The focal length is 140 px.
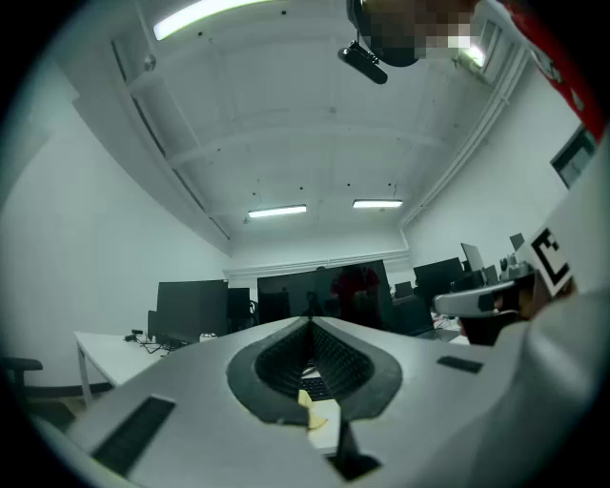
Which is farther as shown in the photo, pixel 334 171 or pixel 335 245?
pixel 335 245

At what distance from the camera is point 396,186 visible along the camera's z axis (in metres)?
3.182

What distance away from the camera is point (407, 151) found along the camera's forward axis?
2.269 meters

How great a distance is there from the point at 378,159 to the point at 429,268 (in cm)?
248.0

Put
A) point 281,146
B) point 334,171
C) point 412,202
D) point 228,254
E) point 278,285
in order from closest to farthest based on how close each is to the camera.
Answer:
point 278,285, point 281,146, point 334,171, point 412,202, point 228,254

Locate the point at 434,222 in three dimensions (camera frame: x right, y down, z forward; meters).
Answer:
(3.085, -0.556, 2.798)

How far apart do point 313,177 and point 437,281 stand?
2.840 m

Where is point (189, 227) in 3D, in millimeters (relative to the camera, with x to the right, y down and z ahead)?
(-2393, -369, 2443)

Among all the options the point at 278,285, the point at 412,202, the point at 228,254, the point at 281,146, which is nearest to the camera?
the point at 278,285

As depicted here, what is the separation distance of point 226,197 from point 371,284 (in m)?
3.667

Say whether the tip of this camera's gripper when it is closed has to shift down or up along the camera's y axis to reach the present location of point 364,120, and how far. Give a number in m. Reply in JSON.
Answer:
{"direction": "up", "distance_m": 2.094}

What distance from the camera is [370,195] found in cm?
348.9

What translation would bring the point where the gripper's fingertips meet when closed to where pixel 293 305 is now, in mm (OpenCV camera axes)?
(-71, 224, 523)

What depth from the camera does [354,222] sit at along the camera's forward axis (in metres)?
4.257

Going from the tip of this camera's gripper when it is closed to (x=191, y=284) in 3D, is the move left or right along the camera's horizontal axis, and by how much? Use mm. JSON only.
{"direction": "left", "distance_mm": 666}

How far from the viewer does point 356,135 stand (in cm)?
209.0

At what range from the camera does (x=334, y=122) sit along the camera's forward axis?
187.5 cm

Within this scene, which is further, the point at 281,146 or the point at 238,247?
the point at 238,247

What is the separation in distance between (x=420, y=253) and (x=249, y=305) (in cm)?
423.7

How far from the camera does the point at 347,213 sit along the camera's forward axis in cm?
399.9

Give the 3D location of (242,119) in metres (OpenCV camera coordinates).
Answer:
(-0.991, -1.947, 1.690)

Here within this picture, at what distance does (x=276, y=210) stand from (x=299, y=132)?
1548 mm

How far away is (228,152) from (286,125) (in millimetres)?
1161

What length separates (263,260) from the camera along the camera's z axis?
3.927m

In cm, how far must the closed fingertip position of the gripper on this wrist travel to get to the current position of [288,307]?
58.1

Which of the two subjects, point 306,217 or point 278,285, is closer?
point 278,285

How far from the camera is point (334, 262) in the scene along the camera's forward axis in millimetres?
3855
